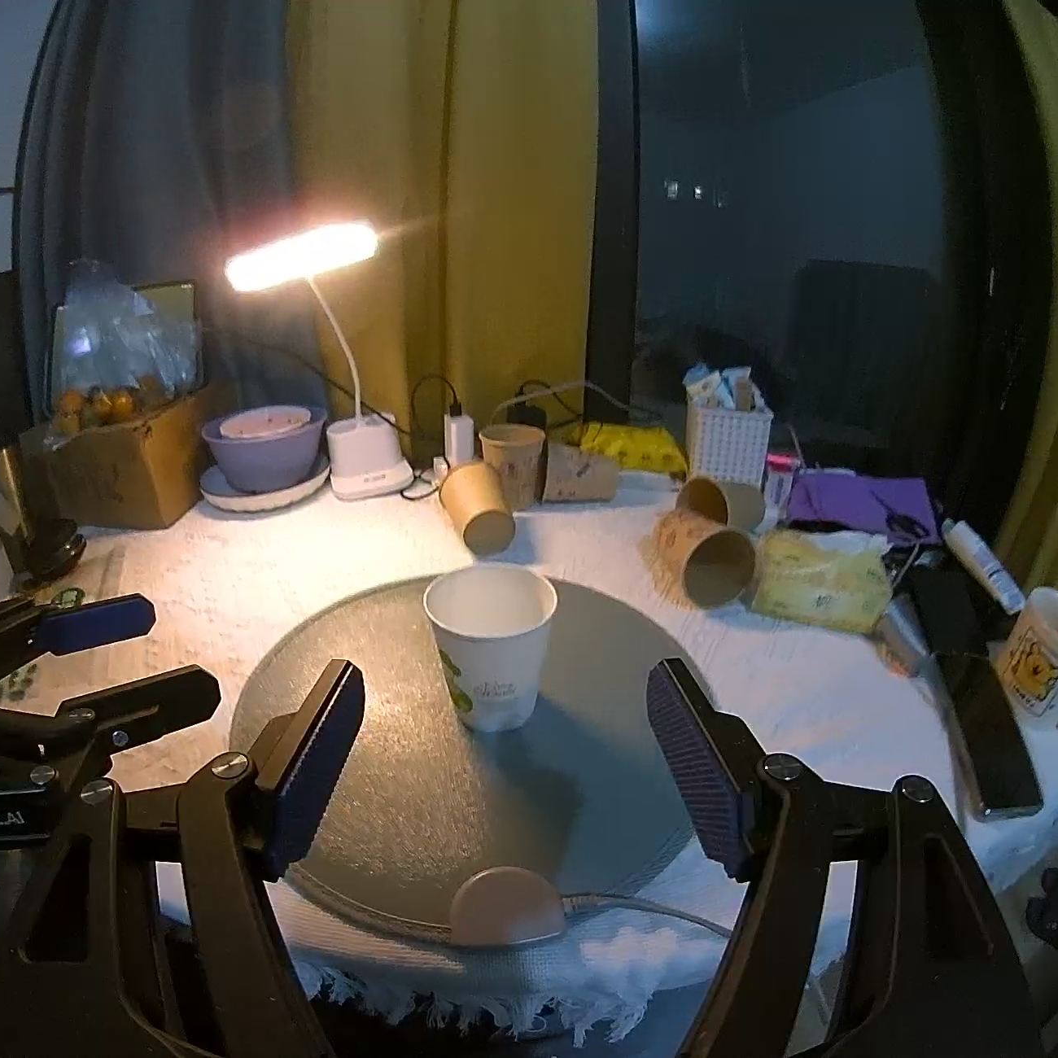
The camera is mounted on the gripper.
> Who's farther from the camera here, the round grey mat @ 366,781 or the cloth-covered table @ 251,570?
cloth-covered table
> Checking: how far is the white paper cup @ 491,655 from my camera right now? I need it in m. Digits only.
0.250
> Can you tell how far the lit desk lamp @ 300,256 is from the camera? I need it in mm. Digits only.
397
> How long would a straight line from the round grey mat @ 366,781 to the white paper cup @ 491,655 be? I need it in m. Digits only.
0.106
